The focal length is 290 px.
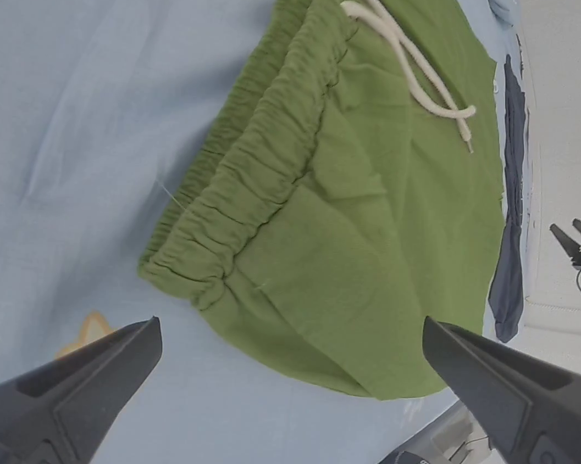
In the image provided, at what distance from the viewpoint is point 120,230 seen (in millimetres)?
98

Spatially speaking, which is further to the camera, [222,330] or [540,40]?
[540,40]

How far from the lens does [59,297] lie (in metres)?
0.085

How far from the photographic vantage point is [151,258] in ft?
0.331

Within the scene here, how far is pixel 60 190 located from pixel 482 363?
141 mm

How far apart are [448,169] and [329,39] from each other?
6.57 inches

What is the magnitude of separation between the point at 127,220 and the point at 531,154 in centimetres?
114.5

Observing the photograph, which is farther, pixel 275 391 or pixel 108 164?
pixel 275 391

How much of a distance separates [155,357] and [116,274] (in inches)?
1.34

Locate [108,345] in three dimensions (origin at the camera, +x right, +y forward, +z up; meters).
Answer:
(-0.050, 0.069, -0.033)

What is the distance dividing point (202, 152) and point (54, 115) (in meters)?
0.057

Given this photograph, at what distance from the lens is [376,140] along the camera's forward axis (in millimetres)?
150

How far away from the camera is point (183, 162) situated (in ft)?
0.362

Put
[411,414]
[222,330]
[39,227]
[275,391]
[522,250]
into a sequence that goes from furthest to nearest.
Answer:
[522,250], [411,414], [275,391], [222,330], [39,227]

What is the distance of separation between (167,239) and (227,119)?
5.3 centimetres

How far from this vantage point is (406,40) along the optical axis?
0.159 meters

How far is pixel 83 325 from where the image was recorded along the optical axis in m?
0.092

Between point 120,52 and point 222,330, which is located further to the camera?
point 222,330

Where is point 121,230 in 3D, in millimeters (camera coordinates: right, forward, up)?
(-63, 98, -1)

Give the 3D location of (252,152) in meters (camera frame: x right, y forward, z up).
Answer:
(-0.014, 0.100, 0.028)

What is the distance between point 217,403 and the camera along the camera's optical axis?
0.427 ft

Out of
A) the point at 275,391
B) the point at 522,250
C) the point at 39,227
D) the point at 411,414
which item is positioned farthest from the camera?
the point at 522,250

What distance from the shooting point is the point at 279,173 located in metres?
0.105
